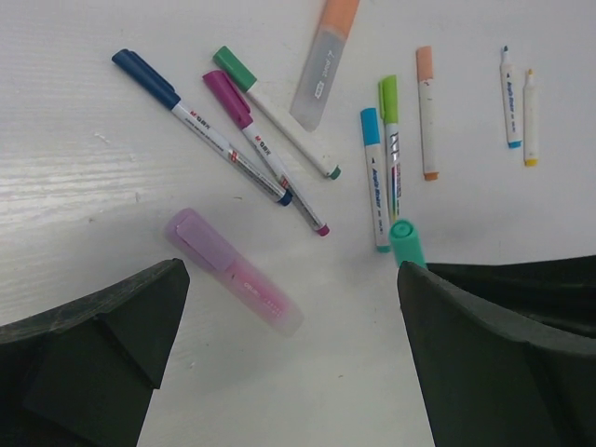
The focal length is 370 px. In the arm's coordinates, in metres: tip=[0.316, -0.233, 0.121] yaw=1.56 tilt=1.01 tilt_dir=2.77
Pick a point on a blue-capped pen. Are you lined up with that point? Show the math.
Blue-capped pen: at (127, 60)
Going straight down, the gripper lands at: (222, 254)
Error right in the image ≈ -0.057 m
Error up in the image ≈ 0.113 m
Image right, in the arm's axes = (cos(yaw), sin(yaw)) = (cos(1.56), sin(1.56)) = (0.011, 1.000)
Image up, in the arm's axes = (-sin(yaw), cos(yaw)) = (-1.000, 0.011)
Move = error right * image right + error up * image up = -0.057 * (0.011, 1.000) + 0.113 * (-1.000, 0.011) = (-0.114, -0.056) m
Target = tip + move = (0.316, -0.233) + (-0.114, -0.056) = (0.202, -0.289) m
Distance to move = sqrt((-0.114)^2 + (-0.056)^2) = 0.127 m
Lined up (within 0.02 m)? 0.127 >= 0.02, so no
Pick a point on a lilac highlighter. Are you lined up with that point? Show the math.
Lilac highlighter: at (189, 232)
Going straight down, the gripper lands at: (222, 254)
Error right in the image ≈ -0.021 m
Error up in the image ≈ 0.014 m
Image right, in the arm's axes = (cos(yaw), sin(yaw)) = (cos(1.56), sin(1.56)) = (0.011, 1.000)
Image up, in the arm's axes = (-sin(yaw), cos(yaw)) = (-1.000, 0.011)
Move = error right * image right + error up * image up = -0.021 * (0.011, 1.000) + 0.014 * (-1.000, 0.011) = (-0.014, -0.021) m
Target = tip + move = (0.316, -0.233) + (-0.014, -0.021) = (0.302, -0.254) m
Distance to move = sqrt((-0.014)^2 + (-0.021)^2) = 0.025 m
Lined up (within 0.02 m)? 0.025 >= 0.02, so no
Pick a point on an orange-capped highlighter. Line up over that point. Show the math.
Orange-capped highlighter: at (321, 65)
Going straight down, the gripper lands at: (222, 254)
Error right in the image ≈ 0.073 m
Error up in the image ≈ 0.139 m
Image right, in the arm's axes = (cos(yaw), sin(yaw)) = (cos(1.56), sin(1.56)) = (0.011, 1.000)
Image up, in the arm's axes = (-sin(yaw), cos(yaw)) = (-1.000, 0.011)
Move = error right * image right + error up * image up = 0.073 * (0.011, 1.000) + 0.139 * (-1.000, 0.011) = (-0.138, 0.075) m
Target = tip + move = (0.316, -0.233) + (-0.138, 0.075) = (0.178, -0.158) m
Distance to move = sqrt((-0.138)^2 + 0.075^2) = 0.157 m
Already lined up (within 0.02 m)? 0.157 >= 0.02, so no
